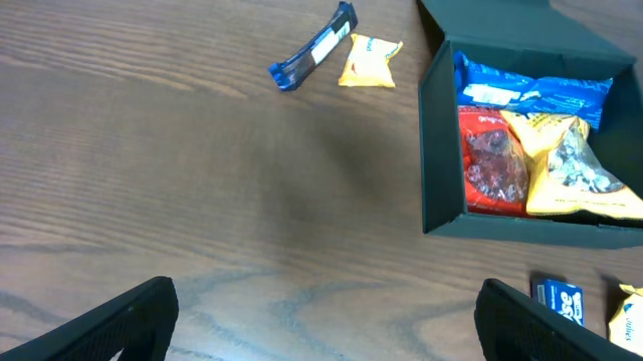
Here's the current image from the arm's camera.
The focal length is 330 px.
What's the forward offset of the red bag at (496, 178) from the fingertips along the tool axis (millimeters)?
211 mm
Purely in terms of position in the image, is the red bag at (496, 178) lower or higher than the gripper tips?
Higher
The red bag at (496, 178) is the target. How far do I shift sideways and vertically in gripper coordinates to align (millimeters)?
166 mm to the right, 64 mm down
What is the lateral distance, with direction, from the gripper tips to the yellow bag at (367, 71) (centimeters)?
4.8 cm to the right
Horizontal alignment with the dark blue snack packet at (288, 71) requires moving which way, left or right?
Left
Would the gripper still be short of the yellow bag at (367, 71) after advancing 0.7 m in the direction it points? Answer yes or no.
No
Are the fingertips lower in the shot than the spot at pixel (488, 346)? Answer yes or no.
No
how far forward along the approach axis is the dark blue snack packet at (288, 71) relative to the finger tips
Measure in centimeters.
30.0 cm
